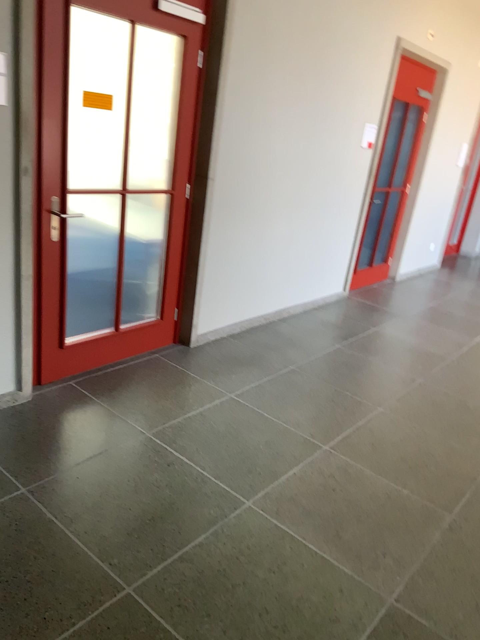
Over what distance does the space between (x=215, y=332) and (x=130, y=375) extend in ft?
3.08

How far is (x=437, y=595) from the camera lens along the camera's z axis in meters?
2.02

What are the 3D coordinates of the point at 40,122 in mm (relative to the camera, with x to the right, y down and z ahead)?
(-960, -918, 2557)

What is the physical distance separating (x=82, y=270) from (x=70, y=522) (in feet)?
4.65

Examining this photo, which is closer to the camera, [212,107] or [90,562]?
[90,562]

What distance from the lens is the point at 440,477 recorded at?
2.75 metres

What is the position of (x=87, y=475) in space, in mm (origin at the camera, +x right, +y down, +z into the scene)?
(-678, 724, 2371)

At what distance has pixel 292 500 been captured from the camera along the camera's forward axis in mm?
2422

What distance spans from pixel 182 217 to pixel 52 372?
50.7 inches

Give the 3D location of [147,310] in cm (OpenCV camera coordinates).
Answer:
(-61, -2, 354)

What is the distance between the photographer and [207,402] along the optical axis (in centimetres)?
314

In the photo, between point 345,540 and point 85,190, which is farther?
point 85,190

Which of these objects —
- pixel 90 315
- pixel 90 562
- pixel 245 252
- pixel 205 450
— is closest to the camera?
pixel 90 562

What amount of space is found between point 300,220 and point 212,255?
3.54ft

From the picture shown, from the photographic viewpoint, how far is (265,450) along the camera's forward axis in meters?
2.77

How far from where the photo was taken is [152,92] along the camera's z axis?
308cm

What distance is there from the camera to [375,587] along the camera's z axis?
6.59 feet

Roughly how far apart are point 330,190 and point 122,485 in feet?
10.9

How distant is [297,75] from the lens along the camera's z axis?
3883 mm

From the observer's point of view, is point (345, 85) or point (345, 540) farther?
point (345, 85)

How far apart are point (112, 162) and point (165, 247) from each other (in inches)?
29.2

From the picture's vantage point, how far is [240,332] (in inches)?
167

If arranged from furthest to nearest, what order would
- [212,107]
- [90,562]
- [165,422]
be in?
[212,107], [165,422], [90,562]
